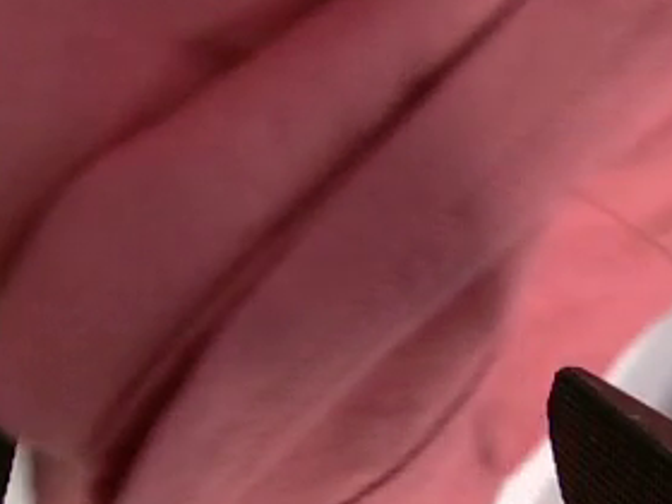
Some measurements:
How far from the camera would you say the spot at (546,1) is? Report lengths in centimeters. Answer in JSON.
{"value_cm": 15.4}

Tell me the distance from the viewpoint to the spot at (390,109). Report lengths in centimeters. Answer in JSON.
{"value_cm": 14.5}

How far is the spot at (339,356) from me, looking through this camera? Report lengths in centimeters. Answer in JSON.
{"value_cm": 14.6}

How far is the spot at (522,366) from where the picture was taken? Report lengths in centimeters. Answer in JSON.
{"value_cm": 23.6}

